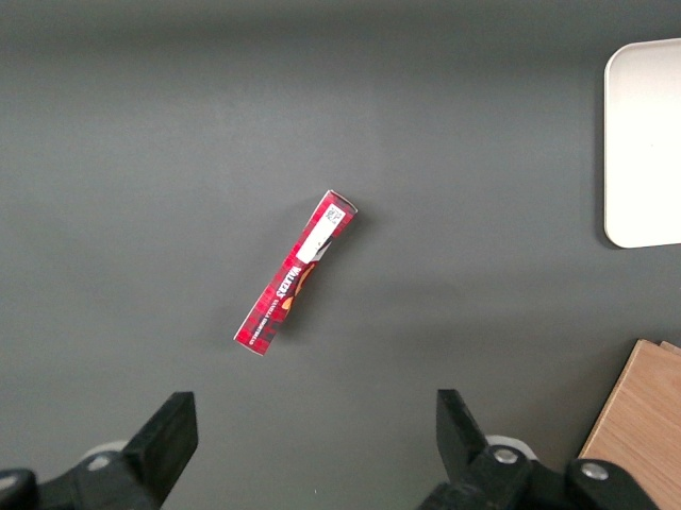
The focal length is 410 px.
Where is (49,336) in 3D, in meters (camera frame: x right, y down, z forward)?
(-0.415, 0.107, 0.579)

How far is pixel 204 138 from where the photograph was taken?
1.763 ft

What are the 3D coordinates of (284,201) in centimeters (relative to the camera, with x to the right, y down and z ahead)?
(-7.8, -7.9, 54.9)

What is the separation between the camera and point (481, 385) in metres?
0.597

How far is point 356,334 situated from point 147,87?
428 millimetres

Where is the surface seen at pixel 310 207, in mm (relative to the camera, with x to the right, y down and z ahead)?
(-44, -70, 549)

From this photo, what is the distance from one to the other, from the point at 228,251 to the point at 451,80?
368mm

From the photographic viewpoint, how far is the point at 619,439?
0.556 metres

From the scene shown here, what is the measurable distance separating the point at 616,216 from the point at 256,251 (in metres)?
0.489

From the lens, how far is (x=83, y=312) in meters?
0.573

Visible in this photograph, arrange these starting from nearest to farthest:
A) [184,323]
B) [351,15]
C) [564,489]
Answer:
[564,489] → [351,15] → [184,323]

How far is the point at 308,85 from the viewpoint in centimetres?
52.6

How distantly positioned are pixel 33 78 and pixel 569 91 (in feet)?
2.251

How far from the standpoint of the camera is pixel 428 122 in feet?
1.751

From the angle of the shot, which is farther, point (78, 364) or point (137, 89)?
point (78, 364)

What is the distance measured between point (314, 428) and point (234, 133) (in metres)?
0.431

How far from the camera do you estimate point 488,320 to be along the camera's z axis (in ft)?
1.902

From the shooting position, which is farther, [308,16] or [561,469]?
[561,469]

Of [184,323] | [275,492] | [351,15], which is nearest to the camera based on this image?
[351,15]

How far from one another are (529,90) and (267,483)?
0.667 meters

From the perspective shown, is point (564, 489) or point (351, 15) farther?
point (351, 15)

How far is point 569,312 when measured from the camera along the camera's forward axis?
578 mm

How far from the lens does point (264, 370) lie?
0.589 meters
